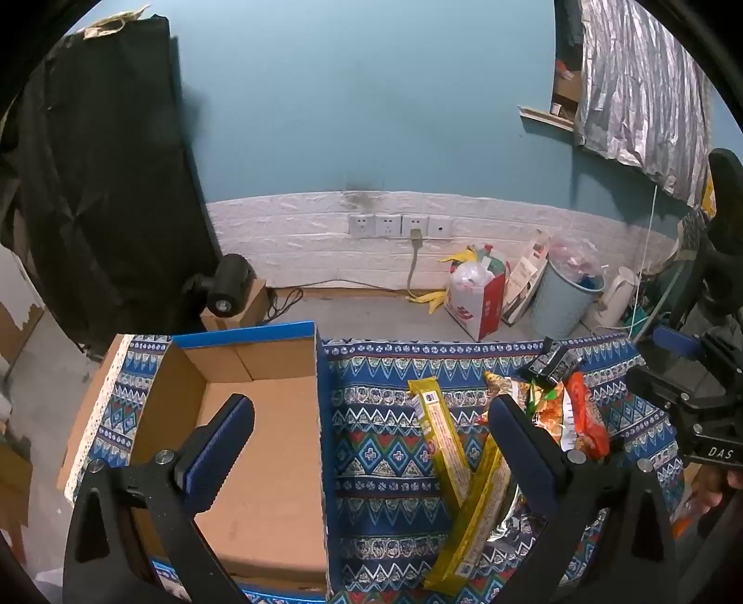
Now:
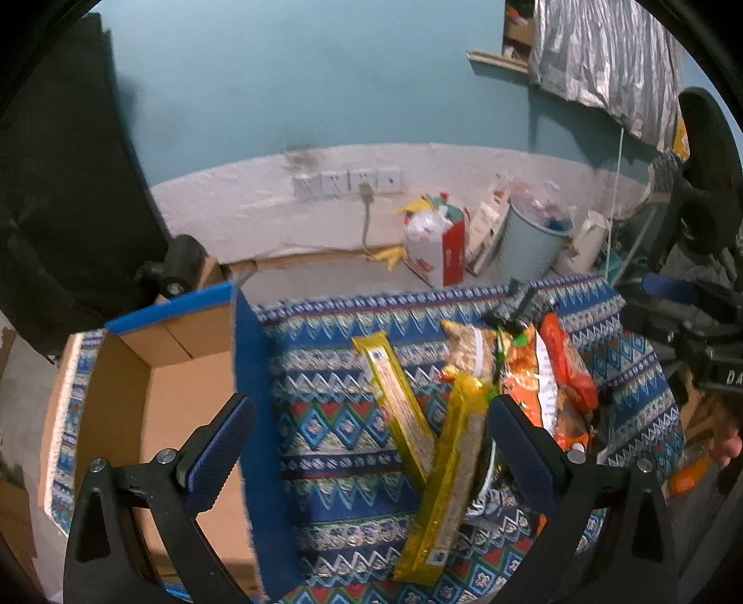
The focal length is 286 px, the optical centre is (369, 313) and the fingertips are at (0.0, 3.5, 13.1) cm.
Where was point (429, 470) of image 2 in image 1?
[464, 497]
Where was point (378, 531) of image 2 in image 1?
[414, 546]
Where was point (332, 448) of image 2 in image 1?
[383, 473]
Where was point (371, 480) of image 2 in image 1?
[413, 503]
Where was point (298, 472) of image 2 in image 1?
[352, 491]
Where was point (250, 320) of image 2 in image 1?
[321, 355]
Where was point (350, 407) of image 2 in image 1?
[401, 440]
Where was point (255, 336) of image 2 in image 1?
[323, 369]
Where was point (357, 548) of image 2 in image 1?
[395, 559]
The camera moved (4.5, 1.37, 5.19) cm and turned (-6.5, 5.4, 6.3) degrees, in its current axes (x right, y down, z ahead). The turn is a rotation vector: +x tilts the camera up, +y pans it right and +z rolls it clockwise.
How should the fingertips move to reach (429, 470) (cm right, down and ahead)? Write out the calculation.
Match in image 1: (464, 497)
Lens distortion: too large to triangulate
Depth: about 24.8 cm
Right of the camera: about 5.9 cm
Down from the camera: about 15.5 cm
From the fingertips = (right, down, depth) - fingertips = (5.9, 15.5, 24.8) - (0.0, 3.5, 13.1) = (5.9, 12.0, 11.7) cm
Between the fingers? no
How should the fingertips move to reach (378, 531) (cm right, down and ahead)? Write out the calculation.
Match in image 1: (414, 546)
Lens distortion: too large to triangulate
Depth: about 22.4 cm
Right of the camera: about 0.9 cm
Down from the camera: about 21.7 cm
From the fingertips = (right, down, depth) - fingertips = (0.9, 21.7, 22.4) - (0.0, 3.5, 13.1) = (0.9, 18.2, 9.3) cm
Between the fingers? no
